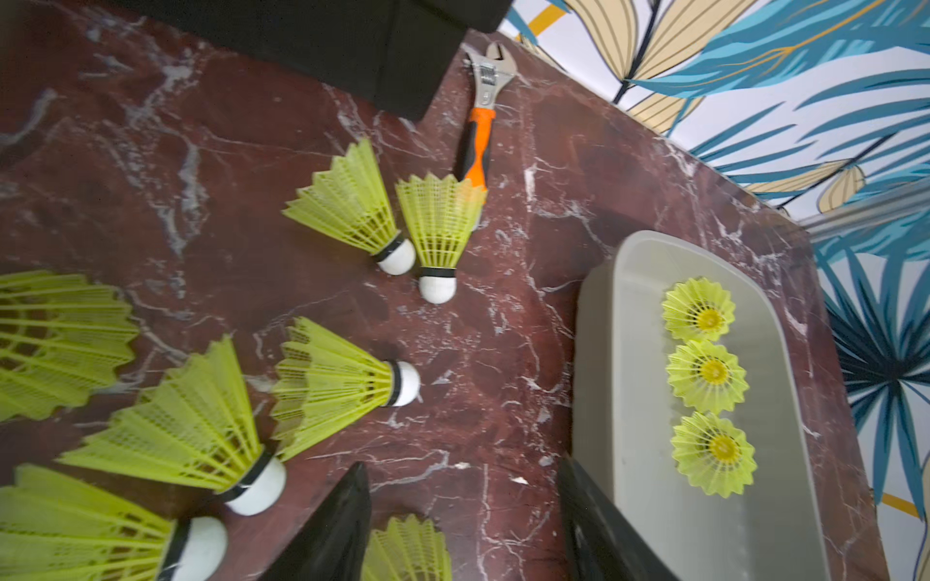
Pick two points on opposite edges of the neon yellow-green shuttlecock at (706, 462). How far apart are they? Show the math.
Physical size: about 6.5 cm
Edge pixels: (690, 483), (735, 427)
Size in the image = sqrt((735 - 690)^2 + (483 - 427)^2) = 72 px
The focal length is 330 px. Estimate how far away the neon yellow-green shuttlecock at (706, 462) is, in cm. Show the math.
Depth = focal length * physical size / size in the image = 330 * 6.5 / 72 = 29.8 cm
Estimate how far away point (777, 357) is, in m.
0.345
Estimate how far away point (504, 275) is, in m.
0.281
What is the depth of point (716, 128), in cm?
47.9
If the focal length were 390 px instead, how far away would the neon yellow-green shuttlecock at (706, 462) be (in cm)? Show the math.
Depth = focal length * physical size / size in the image = 390 * 6.5 / 72 = 35.2 cm
